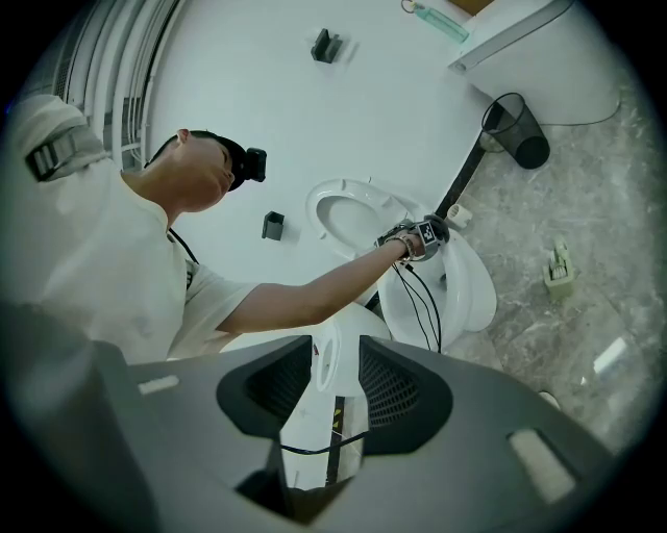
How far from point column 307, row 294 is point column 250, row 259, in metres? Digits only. 1.197
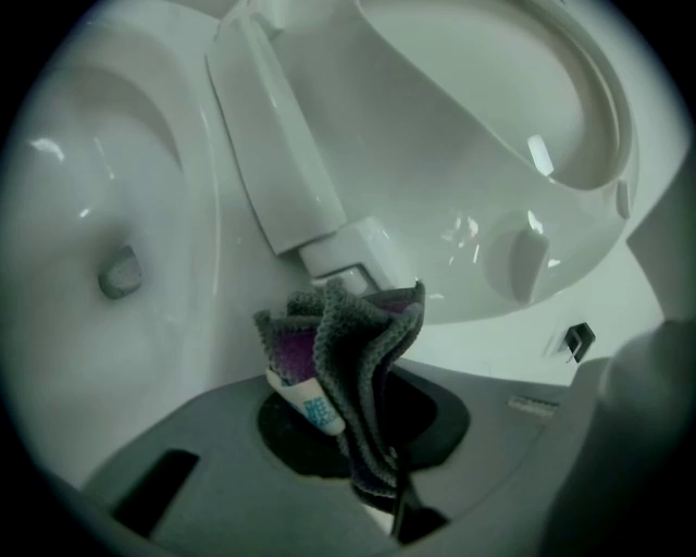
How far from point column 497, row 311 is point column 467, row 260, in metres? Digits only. 0.045
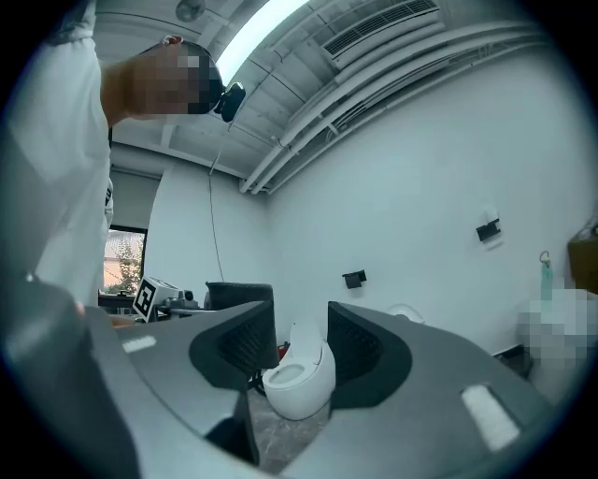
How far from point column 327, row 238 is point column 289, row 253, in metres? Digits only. 0.591
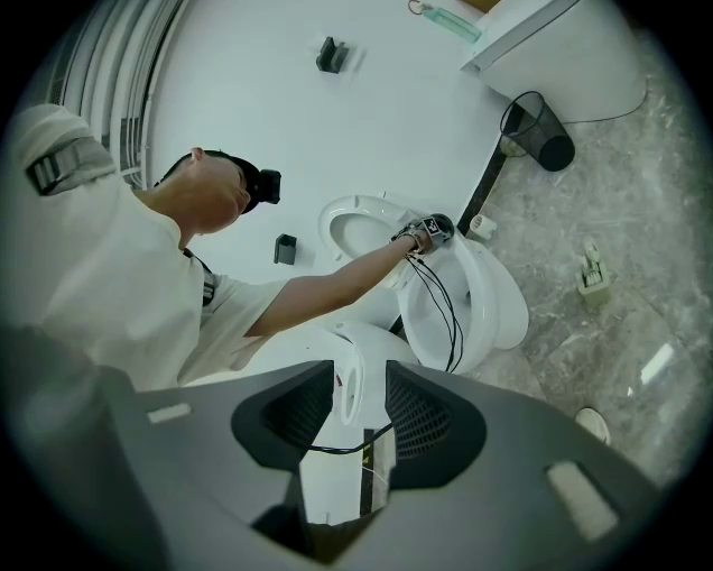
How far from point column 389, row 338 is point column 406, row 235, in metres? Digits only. 0.818
